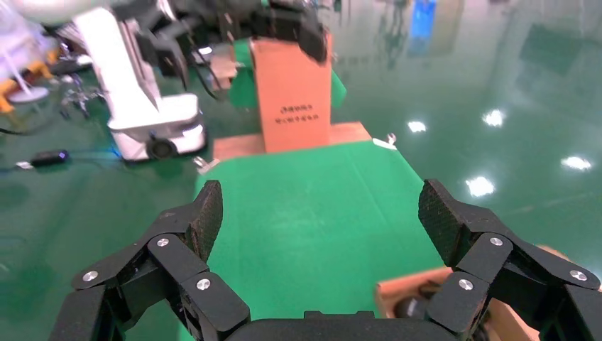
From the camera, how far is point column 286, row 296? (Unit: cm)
48.7

